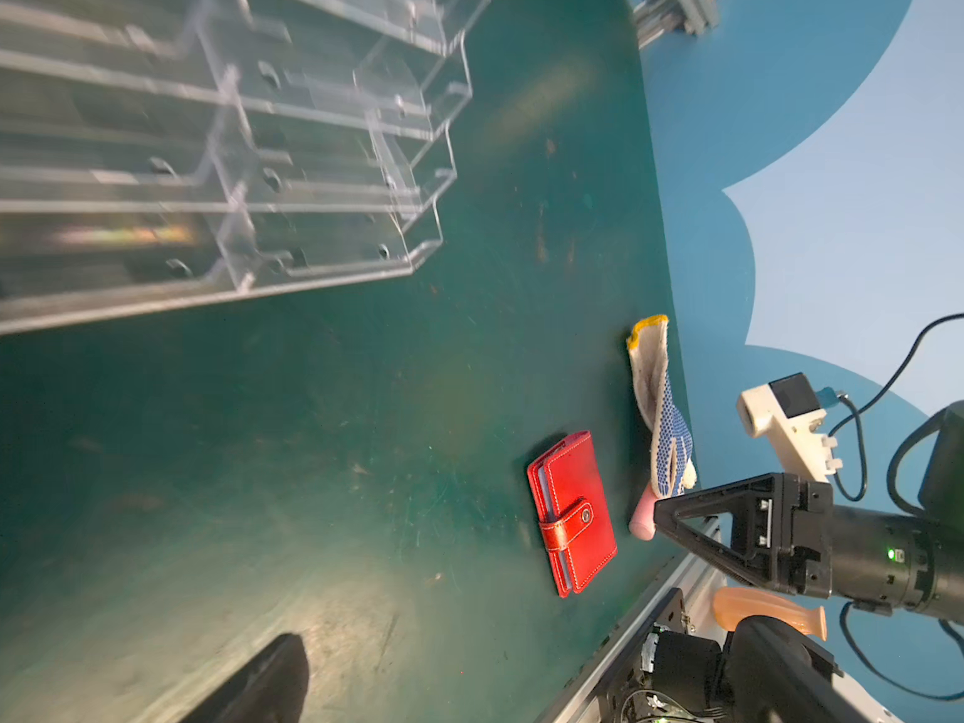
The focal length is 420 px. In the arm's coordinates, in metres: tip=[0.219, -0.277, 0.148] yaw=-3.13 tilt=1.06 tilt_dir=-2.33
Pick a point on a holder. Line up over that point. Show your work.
Holder: pixel (573, 513)
Where the gripper would land: (272, 566)
Offset right in the picture ≈ 0.202 m
Offset up in the picture ≈ 0.011 m
Picture right, in the arm's axes = (cos(yaw), sin(yaw)) = (cos(-3.13), sin(-3.13)) = (-1.000, -0.012)
Picture up, in the arm's axes = (-sin(yaw), cos(yaw)) = (0.012, -1.000)
Move = offset right · picture right + offset up · picture up = 0.202 · (-1.000, -0.012) + 0.011 · (0.012, -1.000) = (-0.202, -0.013) m
Goal = tip + move = (0.219, -0.277) + (-0.202, -0.013) = (0.017, -0.290) m
Length of the move = √((-0.202)² + (-0.013)²) = 0.202 m
Lined up before the move (within 0.02 m)? 0.202 ≥ 0.02, so no
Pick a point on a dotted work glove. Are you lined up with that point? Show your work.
Dotted work glove: pixel (660, 409)
Where the gripper would land: (272, 566)
Offset right in the picture ≈ 0.350 m
Offset up in the picture ≈ 0.103 m
Picture right, in the arm's axes = (cos(yaw), sin(yaw)) = (cos(-3.13), sin(-3.13)) = (-1.000, -0.012)
Picture up, in the arm's axes = (-sin(yaw), cos(yaw)) = (0.012, -1.000)
Move = offset right · picture right + offset up · picture up = 0.350 · (-1.000, -0.012) + 0.103 · (0.012, -1.000) = (-0.349, -0.107) m
Goal = tip + move = (0.219, -0.277) + (-0.349, -0.107) = (-0.130, -0.384) m
Length of the move = √((-0.349)² + (-0.107)²) = 0.365 m
Lined up (within 0.02 m)? 0.365 ≥ 0.02, so no
